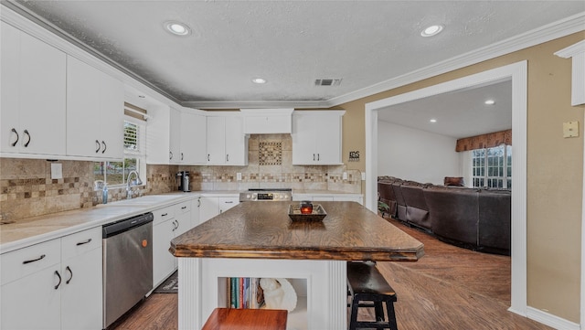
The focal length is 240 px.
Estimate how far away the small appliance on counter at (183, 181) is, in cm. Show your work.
Edges: (183, 170), (184, 192)
Physical size ~ 34.5 cm
Size in the image = sqrt((184 - 183)**2 + (192 - 170)**2) = 22 px
Distance = focal length * physical size / size in the image = 240 * 34.5 / 22 = 376.4 cm
